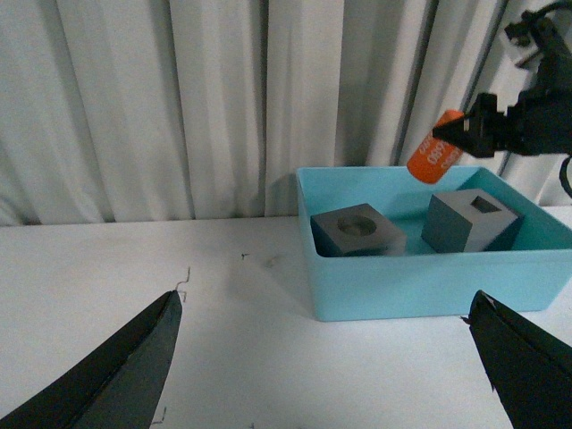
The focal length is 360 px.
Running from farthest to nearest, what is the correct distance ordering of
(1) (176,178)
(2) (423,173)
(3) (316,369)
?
(1) (176,178)
(2) (423,173)
(3) (316,369)

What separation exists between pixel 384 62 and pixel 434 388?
0.426 meters

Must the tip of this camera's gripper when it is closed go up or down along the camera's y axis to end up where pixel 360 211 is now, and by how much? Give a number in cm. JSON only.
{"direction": "up", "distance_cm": 3.3}

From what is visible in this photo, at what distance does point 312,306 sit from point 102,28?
1.421 ft

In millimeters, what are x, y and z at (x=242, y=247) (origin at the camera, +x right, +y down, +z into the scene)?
(-68, 43, 561)

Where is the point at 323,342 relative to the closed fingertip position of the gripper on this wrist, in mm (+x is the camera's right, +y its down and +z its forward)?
(34, 119, 306)

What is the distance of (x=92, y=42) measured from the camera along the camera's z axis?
0.441 metres

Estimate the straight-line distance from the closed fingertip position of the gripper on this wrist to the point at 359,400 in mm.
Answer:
299

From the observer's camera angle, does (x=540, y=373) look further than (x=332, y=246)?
No

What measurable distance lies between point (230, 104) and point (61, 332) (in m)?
0.366

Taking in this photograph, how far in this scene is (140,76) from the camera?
18.74 inches

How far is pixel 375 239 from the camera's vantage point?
0.437 metres

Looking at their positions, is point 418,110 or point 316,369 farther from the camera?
point 418,110

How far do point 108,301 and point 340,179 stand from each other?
38.2 centimetres

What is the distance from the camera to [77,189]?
565 millimetres

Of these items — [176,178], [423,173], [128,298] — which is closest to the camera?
[423,173]

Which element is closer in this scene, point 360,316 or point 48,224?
point 360,316

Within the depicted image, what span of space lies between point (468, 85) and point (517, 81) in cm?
7.5

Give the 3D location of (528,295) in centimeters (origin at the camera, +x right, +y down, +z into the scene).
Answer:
(29.4, 9.1, 42.7)

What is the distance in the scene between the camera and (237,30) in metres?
0.464

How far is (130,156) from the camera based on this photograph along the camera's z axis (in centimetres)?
53.8

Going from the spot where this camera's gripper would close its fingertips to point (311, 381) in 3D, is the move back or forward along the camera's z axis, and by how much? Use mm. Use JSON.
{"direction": "forward", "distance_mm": 264}

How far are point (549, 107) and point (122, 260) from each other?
0.539 meters

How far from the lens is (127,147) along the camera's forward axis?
528 mm

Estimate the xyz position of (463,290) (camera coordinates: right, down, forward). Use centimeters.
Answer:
(20.7, 8.2, 41.2)

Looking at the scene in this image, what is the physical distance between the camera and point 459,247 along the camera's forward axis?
0.499 meters

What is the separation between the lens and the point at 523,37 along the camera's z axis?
0.305 meters
